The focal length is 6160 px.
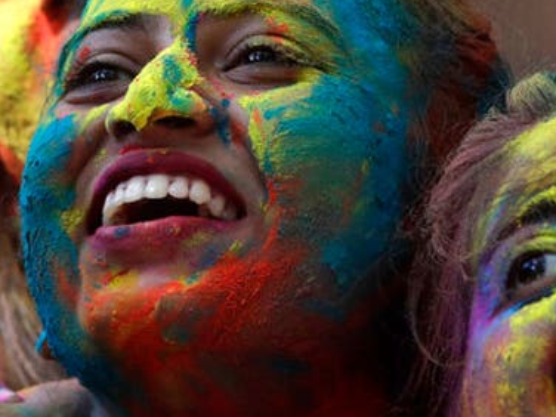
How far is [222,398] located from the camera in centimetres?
793

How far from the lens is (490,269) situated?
24.5 feet

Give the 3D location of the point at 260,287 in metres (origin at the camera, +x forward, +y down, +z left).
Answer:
(7.83, 0.10, 0.02)

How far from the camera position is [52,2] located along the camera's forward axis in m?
9.75

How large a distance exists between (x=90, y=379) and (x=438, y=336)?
0.54 metres

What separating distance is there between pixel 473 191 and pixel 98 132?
1.94 feet

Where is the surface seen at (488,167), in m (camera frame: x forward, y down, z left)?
(7.71, -0.05, -0.26)

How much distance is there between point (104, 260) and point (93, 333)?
10 centimetres

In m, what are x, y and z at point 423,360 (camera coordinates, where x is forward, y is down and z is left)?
(7.91, 0.19, -0.19)

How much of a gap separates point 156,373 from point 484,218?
54 centimetres

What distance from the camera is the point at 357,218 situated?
8.01 m

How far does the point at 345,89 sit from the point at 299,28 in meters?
0.11

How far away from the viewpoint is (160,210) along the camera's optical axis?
8.08 m

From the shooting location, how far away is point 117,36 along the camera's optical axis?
8.22 meters

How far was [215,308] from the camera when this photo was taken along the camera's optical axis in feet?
25.6

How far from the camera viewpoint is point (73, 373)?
8168 mm

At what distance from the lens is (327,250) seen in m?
7.94

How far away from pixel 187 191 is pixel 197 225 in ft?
0.27
